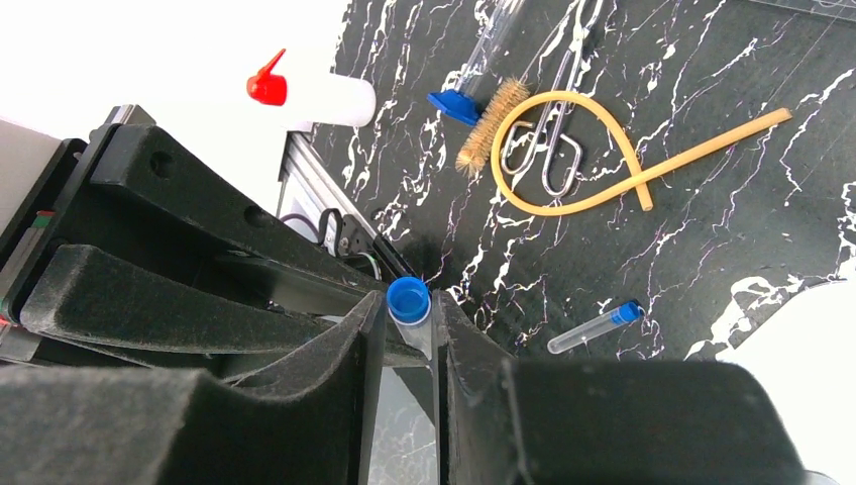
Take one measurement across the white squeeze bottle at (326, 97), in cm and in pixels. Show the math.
Actual span ≈ 14.4 cm
Opposite edges: (258, 71), (372, 116)
Span in the image = √((372 - 258)² + (116 - 71)²) = 123 px
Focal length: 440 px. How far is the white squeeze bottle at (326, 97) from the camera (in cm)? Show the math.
Depth = focal length · actual span / span in the image = 440 · 14.4 / 123 = 51.5 cm
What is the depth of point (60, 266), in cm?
10.6
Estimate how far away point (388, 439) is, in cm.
58.3
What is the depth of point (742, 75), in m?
0.261
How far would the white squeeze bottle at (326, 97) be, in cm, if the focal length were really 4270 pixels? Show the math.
Depth = focal length · actual span / span in the image = 4270 · 14.4 / 123 = 499.9 cm
